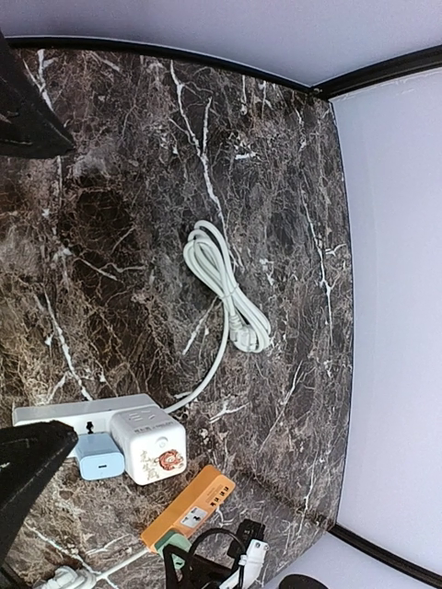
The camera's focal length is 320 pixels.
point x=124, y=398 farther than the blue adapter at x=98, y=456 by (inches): 3.3
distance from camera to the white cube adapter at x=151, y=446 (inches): 9.9
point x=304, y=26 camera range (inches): 12.9
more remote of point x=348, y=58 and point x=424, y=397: point x=424, y=397
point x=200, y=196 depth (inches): 14.4
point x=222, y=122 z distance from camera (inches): 14.8
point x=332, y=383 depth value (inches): 22.7
